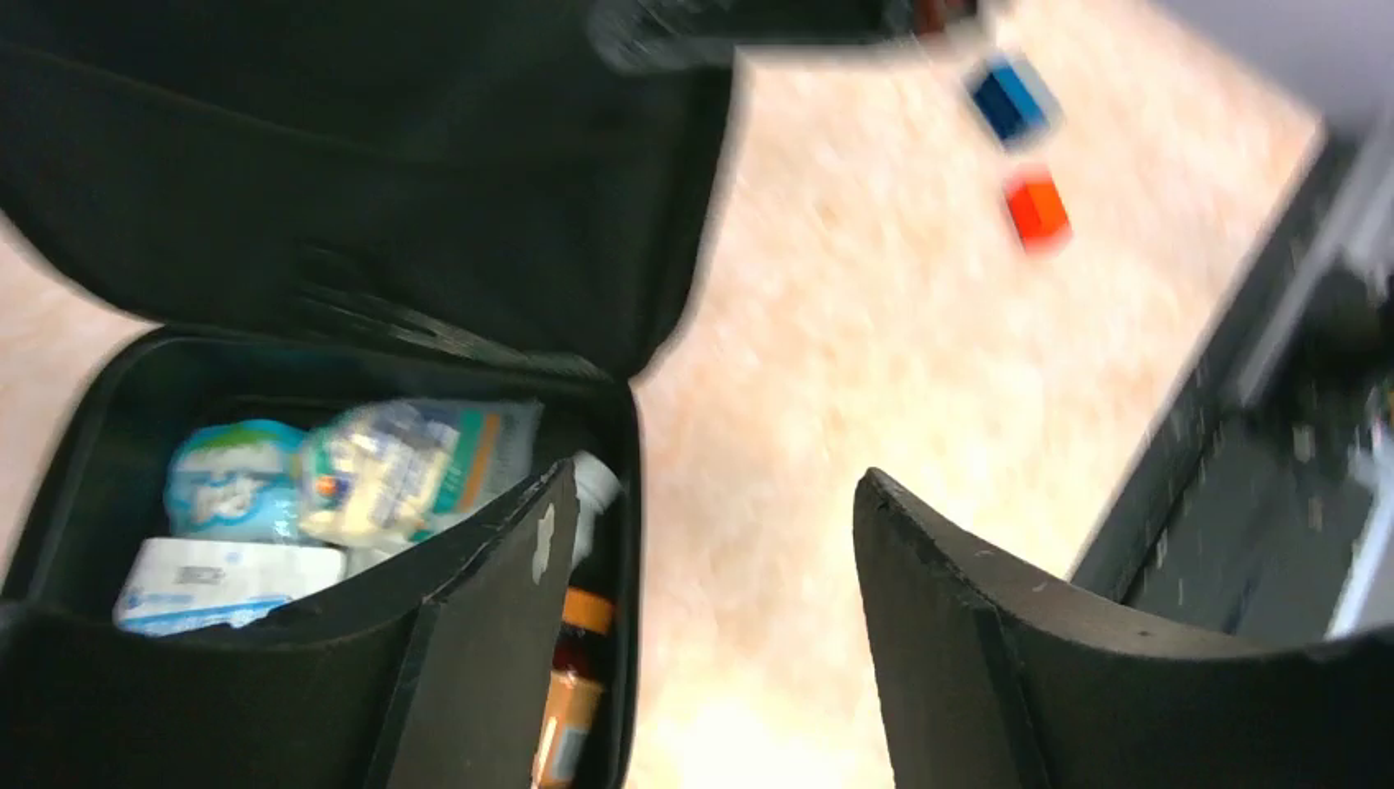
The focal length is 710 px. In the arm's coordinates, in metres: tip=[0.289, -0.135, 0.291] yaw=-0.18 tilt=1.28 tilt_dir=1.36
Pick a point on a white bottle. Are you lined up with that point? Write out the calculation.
White bottle: at (597, 484)
Going straight down, the gripper lands at: (652, 620)
Error right in the picture ≈ -0.034 m
Error up in the picture ≈ 0.064 m
Picture right, in the arm's axes = (cos(yaw), sin(yaw)) = (cos(-0.18), sin(-0.18)) = (0.984, -0.179)
Picture up, in the arm's axes = (-sin(yaw), cos(yaw)) = (0.179, 0.984)
Move = error right * picture right + error up * picture up = -0.034 * (0.984, -0.179) + 0.064 * (0.179, 0.984) = (-0.022, 0.069) m
Goal = tip + move = (0.289, -0.135) + (-0.022, 0.069) = (0.267, -0.066) m
Length of the move = sqrt((-0.022)^2 + 0.069^2) = 0.072 m
Lined up (within 0.02 m)? 0.072 >= 0.02, so no
